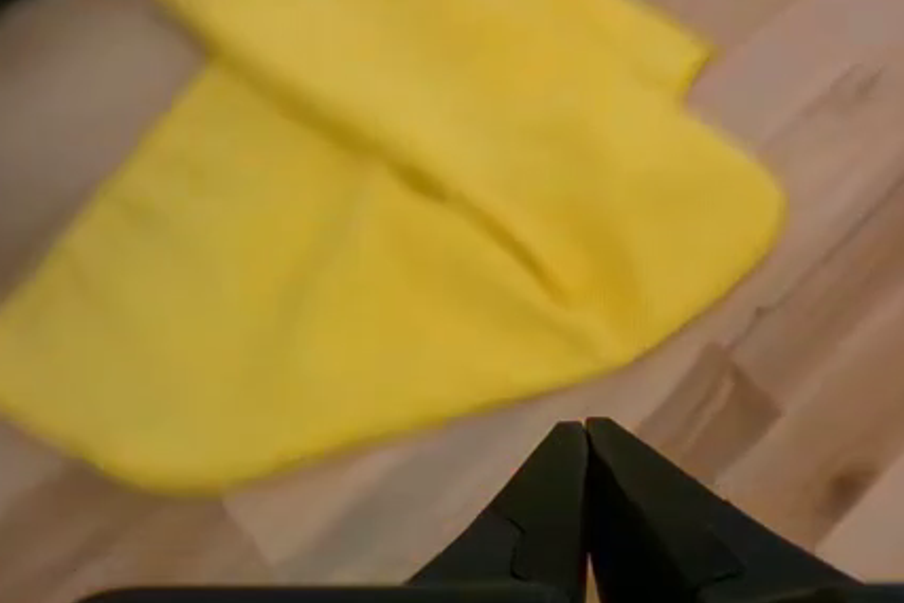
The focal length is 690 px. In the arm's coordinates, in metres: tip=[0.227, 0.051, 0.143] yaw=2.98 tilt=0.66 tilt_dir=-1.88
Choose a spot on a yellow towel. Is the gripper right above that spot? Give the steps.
Yellow towel: pixel (382, 240)
Where the gripper would land: (500, 506)
Gap right in the image ≈ -0.048 m
Gap up in the image ≈ 0.103 m
Image right, in the arm's axes = (cos(yaw), sin(yaw)) = (cos(2.98), sin(2.98)) = (-0.987, 0.161)
Image up, in the arm's axes = (-sin(yaw), cos(yaw)) = (-0.161, -0.987)
Move = gap right × image right + gap up × image up = -0.048 × (-0.987, 0.161) + 0.103 × (-0.161, -0.987) = (0.031, -0.109) m
Goal = tip + move = (0.227, 0.051) + (0.031, -0.109) = (0.258, -0.058) m
Distance to move = √(0.031² + (-0.109)²) = 0.113 m
Lined up (within 0.02 m)? 0.113 ≥ 0.02, so no
